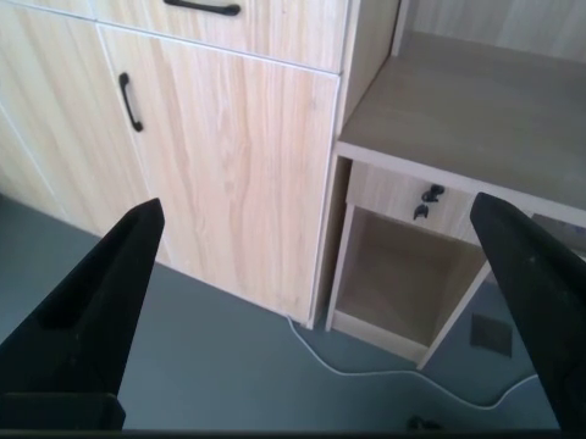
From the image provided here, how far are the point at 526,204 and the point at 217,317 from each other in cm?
82.0

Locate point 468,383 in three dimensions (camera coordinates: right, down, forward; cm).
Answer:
(44.6, 42.0, 103.1)

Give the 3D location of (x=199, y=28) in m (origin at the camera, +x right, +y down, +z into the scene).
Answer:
(-0.139, -0.282, 0.590)

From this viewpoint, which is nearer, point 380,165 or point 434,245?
point 380,165

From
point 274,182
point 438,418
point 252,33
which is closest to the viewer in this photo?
point 252,33

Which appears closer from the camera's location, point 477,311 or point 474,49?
point 474,49

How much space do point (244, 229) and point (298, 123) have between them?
0.315 m

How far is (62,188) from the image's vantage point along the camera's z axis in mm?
1075

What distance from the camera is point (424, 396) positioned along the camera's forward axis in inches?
39.73

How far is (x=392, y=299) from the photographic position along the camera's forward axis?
105.5 centimetres

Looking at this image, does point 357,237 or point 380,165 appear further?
point 357,237

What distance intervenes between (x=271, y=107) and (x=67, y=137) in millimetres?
550

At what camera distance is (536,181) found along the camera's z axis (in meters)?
0.596

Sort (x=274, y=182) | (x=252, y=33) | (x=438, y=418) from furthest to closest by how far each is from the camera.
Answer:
(x=438, y=418) → (x=274, y=182) → (x=252, y=33)

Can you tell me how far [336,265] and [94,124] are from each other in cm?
59.7

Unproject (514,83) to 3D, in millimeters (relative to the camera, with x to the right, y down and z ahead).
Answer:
(408, -251, 757)

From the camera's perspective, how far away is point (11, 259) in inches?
47.65

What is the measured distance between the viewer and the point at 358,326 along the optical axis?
3.446 feet

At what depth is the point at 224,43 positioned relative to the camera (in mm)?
591

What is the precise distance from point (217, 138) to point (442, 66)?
45.5 cm

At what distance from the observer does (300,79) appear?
0.587m

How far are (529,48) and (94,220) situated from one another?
1.137 m

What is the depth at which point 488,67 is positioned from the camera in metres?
0.788
